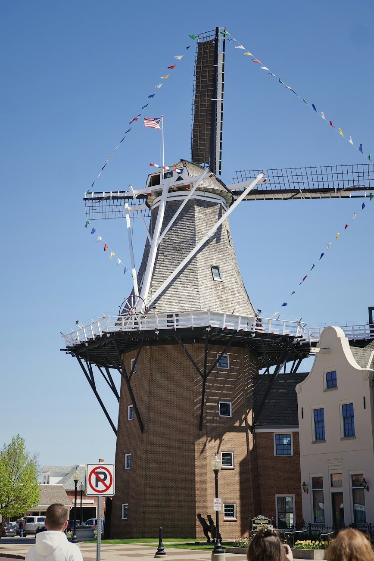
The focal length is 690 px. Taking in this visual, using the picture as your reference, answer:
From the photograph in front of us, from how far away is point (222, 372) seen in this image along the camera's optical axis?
3835 cm

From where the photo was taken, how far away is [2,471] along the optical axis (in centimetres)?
3760

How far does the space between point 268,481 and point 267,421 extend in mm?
3207

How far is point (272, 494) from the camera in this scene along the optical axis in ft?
123

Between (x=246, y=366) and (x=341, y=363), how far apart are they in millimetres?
7220

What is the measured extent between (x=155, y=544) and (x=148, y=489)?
4.69 metres

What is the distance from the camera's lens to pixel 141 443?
123 feet

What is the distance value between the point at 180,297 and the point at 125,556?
16.4 metres

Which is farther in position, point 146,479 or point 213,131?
point 213,131

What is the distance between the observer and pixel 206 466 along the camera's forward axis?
118 ft

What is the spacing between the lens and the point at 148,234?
42.8 meters

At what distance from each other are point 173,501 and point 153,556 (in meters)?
9.70

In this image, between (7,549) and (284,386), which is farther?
(284,386)

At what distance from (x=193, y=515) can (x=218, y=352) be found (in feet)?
28.4

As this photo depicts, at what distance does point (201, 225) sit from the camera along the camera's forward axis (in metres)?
42.0

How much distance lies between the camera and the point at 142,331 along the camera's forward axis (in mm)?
36590

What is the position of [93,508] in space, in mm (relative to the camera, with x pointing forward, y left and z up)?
(74732, 10126, -24652)

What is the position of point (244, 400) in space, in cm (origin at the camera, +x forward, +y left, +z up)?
(3883, -322, -674)

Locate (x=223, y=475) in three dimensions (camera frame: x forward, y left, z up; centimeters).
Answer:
(3671, -195, -1032)

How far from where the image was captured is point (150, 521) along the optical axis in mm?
35871

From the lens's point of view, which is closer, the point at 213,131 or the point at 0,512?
the point at 0,512
